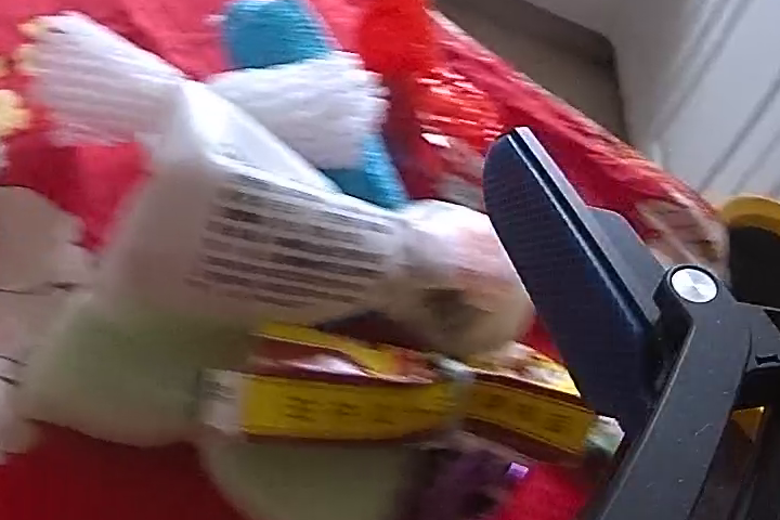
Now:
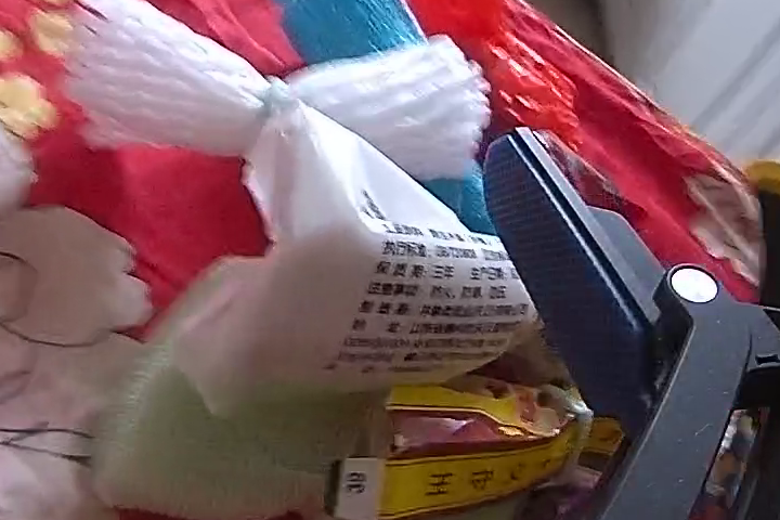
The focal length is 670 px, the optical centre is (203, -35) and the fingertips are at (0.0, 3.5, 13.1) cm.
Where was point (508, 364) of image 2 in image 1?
[394, 327]
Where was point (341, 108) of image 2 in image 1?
[242, 101]
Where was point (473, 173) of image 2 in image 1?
[373, 162]
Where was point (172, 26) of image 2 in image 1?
[128, 47]
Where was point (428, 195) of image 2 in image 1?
[303, 164]
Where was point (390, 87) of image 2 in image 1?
[286, 86]
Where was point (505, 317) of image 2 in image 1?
[360, 263]
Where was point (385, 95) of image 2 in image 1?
[280, 92]
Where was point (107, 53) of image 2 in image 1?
[64, 63]
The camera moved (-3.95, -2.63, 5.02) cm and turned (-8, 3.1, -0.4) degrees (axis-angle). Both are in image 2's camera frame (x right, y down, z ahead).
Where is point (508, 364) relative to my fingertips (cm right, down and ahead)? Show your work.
Match in image 1: (394, 327)
Lens distortion: too large to triangulate
Depth by eye: about 15.3 cm
Right of the camera: about 8.8 cm
Down from the camera: about 11.5 cm
Offset = (right, down, depth) - fingertips = (8.8, 11.5, 15.3) - (0.0, 3.5, 13.1) = (8.8, 8.0, 2.2) cm
Between the fingers? no
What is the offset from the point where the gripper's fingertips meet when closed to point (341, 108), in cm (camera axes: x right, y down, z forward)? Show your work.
Match in image 1: (242, 101)
Lens distortion: small
Without the rotation = (242, 101) rotated by (8, -3.1, 0.4) degrees = (205, 6)
Disparity in x = 205 - 341 = -136 px
Pixels from centre = 205 - 203 = 2 px
Depth = (focal length * move right - pixels from centre * move ahead) / disparity = (670 * (-3.95) - 2 * 5.02) / (-136) = (-2646.5 - 10.04) / (-136) = -2656.54 / (-136) = 19.5 cm
Right of the camera: about 4.2 cm
Down from the camera: about 4.3 cm
Offset = (right, down, depth) - fingertips = (4.2, 4.3, 19.5) - (0.0, 3.5, 13.1) = (4.2, 0.8, 6.4) cm
Between the fingers? no
